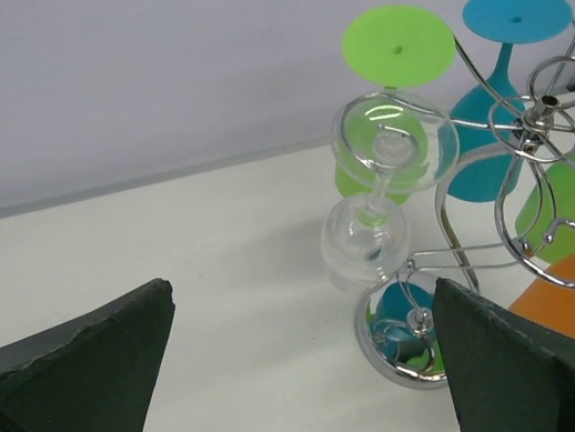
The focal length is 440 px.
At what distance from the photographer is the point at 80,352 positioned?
89 millimetres

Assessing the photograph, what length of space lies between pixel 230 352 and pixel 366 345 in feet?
0.525

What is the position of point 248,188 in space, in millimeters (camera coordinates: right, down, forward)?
(-59, -41, 662)

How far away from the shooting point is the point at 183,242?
1.979 feet

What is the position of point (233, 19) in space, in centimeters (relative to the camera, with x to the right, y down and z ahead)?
(-6.6, -24.1, 54.6)

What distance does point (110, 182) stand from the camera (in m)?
0.680

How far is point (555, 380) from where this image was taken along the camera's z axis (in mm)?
72

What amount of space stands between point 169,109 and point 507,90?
1.424 ft

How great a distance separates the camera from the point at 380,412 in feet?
1.518

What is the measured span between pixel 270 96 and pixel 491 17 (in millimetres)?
371

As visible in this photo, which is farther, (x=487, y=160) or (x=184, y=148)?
(x=184, y=148)

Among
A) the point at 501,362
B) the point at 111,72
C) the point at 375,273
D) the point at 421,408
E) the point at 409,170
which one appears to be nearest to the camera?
the point at 501,362

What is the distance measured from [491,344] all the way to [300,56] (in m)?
0.574

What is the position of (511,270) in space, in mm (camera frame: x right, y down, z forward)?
(302, 73, 571)

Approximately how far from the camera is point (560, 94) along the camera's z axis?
813 millimetres

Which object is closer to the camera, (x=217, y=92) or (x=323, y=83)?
(x=217, y=92)

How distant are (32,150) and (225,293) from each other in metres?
0.327

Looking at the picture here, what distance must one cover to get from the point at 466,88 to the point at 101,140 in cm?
60.4

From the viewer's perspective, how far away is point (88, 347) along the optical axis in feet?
0.301

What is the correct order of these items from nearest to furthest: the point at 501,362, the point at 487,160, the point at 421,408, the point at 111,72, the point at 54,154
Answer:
1. the point at 501,362
2. the point at 487,160
3. the point at 421,408
4. the point at 111,72
5. the point at 54,154

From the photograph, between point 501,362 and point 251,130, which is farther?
point 251,130

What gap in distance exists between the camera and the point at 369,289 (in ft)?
1.807

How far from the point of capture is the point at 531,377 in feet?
0.265
